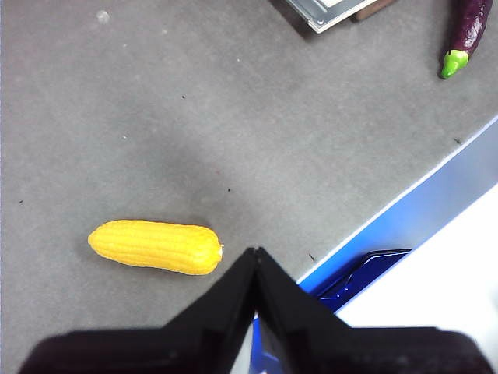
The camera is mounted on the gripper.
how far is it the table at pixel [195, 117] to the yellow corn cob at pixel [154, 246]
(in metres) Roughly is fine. 0.17 metres or so.
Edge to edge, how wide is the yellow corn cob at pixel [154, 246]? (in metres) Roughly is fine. Something like 0.04 metres.
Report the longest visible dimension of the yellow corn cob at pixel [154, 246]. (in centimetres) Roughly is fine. Best guess, 13 centimetres.
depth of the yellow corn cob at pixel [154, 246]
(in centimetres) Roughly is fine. Roughly 33 centimetres.
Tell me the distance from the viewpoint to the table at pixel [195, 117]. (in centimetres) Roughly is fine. Its depth is about 43 centimetres.
